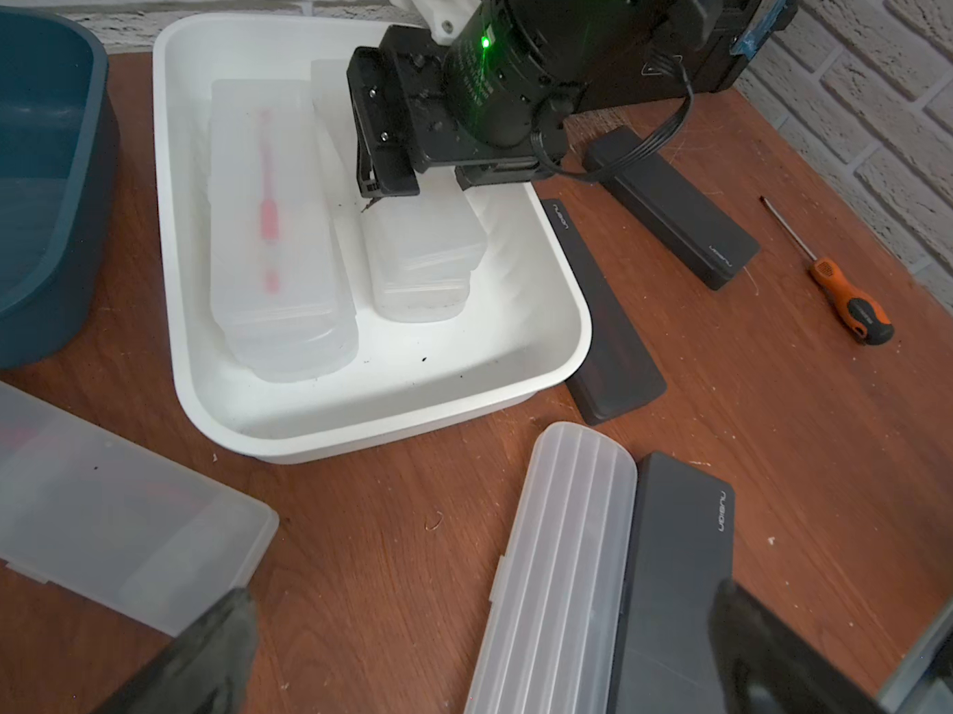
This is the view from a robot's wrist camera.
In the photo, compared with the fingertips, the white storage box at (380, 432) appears higher.
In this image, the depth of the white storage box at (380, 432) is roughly 24 cm.
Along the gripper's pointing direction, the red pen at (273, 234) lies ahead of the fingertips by 23 cm.
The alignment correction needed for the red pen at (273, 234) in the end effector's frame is 14 cm to the left and 1 cm up.
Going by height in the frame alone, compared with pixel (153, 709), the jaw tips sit higher.
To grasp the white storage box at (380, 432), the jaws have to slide left.
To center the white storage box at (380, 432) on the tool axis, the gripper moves 6 cm to the left and 6 cm down.
